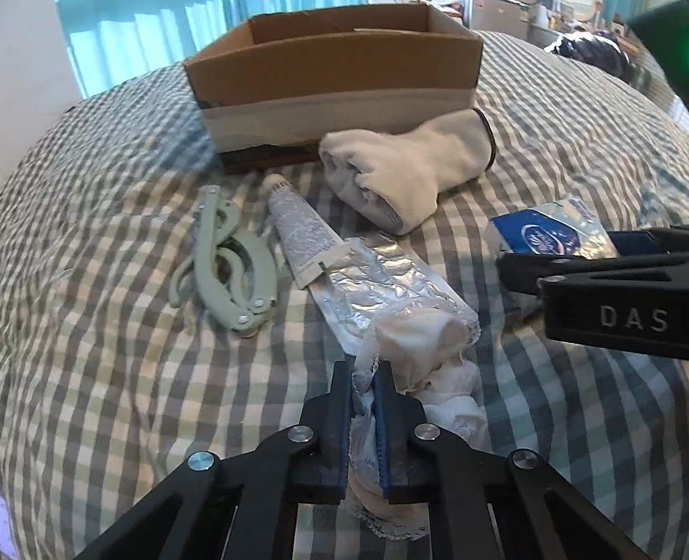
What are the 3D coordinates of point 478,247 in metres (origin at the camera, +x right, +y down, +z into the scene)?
(0.082, -0.020, 0.185)

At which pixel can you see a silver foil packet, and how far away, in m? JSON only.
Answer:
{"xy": [387, 288], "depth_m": 0.151}

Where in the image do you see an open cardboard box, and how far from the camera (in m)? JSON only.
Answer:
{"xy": [335, 73], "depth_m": 0.190}

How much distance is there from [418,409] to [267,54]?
0.223 meters

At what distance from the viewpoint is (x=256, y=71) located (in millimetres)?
185

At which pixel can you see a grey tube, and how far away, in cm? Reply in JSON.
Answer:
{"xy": [301, 230], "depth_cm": 18.3}

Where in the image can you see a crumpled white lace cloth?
(423,366)

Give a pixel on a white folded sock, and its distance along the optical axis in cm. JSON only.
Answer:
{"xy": [408, 167], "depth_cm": 18.3}

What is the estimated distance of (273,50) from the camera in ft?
0.568

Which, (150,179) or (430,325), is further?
(150,179)

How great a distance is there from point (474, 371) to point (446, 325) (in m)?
0.026

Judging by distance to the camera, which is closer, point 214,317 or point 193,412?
point 193,412

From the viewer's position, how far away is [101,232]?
7.29 inches

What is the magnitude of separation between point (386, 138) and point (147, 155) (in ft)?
0.762

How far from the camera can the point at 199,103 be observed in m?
0.201

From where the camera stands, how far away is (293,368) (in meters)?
0.143

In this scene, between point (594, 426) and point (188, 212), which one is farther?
point (188, 212)

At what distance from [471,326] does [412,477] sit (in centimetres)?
8.0

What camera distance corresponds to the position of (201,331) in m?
0.162

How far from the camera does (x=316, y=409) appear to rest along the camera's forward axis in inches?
3.55

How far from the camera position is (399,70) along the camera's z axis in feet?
0.616

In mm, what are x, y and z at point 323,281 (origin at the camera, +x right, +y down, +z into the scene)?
(-11, 1, 163)
